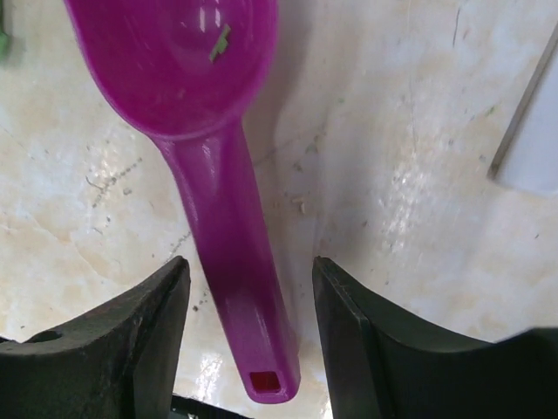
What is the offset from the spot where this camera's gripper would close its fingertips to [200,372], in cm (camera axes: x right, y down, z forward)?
(-2.7, 5.5, 2.6)

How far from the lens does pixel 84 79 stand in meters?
0.15

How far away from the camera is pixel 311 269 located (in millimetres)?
156

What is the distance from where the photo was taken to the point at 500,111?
0.14 metres

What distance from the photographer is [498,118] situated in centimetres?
13.5

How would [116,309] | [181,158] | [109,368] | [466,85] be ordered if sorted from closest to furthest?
1. [109,368]
2. [116,309]
3. [181,158]
4. [466,85]

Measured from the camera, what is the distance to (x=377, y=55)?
13.5 centimetres

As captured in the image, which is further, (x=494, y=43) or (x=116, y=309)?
(x=494, y=43)

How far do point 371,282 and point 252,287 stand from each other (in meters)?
0.05

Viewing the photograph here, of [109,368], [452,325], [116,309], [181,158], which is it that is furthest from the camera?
[452,325]

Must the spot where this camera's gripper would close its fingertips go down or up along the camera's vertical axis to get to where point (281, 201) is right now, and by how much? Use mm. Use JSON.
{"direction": "up", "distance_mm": 25}

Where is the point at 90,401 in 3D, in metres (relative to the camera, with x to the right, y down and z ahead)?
(-0.030, 0.031, 0.059)

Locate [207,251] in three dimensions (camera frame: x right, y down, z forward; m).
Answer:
(-0.024, 0.014, 0.126)

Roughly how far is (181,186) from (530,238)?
129mm

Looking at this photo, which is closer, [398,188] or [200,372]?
[398,188]

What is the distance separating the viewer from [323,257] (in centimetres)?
14.7

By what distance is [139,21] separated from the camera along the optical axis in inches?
4.59

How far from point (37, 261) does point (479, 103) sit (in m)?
0.20

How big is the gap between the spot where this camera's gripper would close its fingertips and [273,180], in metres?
0.03

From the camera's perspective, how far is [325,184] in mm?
147

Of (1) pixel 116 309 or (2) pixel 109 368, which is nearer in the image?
(2) pixel 109 368

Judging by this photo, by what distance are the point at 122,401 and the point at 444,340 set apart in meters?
0.06

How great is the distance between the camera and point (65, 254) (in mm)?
168

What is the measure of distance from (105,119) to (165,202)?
4.1 cm

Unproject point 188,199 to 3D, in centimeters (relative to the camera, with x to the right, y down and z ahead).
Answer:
(-2.9, -0.3, 11.9)

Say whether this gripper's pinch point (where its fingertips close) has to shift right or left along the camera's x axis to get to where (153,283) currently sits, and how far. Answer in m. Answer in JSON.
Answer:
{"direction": "left", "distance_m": 0.027}

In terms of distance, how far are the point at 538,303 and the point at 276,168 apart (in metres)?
0.11
